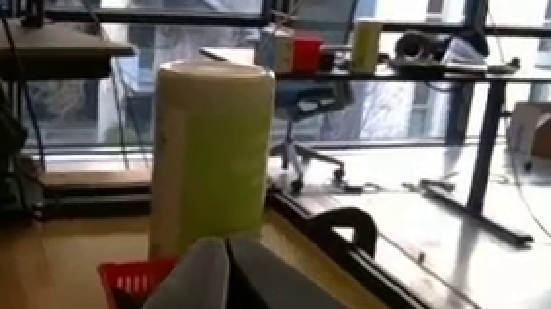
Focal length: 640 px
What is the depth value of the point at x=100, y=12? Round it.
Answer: 11 ft
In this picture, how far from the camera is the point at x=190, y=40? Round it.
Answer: 12 ft
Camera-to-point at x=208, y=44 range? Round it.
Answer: 12 ft
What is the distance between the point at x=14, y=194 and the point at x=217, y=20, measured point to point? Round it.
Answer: 10 ft
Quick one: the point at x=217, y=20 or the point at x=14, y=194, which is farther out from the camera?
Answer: The point at x=217, y=20
